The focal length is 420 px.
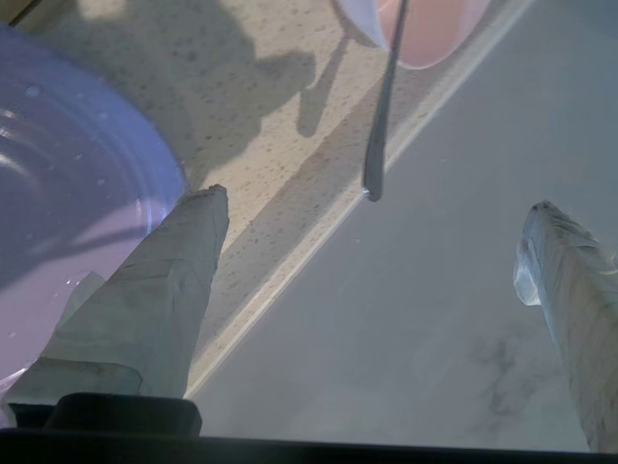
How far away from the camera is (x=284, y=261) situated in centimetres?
28.0

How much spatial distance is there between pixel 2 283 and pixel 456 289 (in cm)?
23.0

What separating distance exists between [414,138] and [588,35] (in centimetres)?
13.9

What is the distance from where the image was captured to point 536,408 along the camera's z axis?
20.8 cm

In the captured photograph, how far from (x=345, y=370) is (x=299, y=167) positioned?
0.142m

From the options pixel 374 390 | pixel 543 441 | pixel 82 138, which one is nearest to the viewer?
pixel 82 138

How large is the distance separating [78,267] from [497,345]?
0.224 meters

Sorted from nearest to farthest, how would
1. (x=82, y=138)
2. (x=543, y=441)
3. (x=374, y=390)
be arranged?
(x=82, y=138)
(x=543, y=441)
(x=374, y=390)

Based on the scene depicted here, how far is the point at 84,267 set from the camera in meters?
0.208

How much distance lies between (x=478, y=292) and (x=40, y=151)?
228 millimetres

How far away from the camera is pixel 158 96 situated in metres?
0.202

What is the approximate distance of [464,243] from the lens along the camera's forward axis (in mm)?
255

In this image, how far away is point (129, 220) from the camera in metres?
0.207

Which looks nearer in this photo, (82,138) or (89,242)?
(82,138)

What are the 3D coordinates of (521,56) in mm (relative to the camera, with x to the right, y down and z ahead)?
(153, -126, 286)

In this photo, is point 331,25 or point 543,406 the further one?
point 331,25

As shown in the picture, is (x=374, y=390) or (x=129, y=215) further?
(x=374, y=390)

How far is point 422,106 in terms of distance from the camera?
290mm

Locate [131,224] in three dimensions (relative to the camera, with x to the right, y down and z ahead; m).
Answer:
(-0.087, -0.004, 0.209)

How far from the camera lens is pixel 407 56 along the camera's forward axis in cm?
23.8

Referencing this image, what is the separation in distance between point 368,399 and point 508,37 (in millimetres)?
273

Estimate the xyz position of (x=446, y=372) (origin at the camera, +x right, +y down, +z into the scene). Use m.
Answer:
(0.079, 0.080, 0.231)

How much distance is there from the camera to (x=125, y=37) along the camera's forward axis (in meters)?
0.178
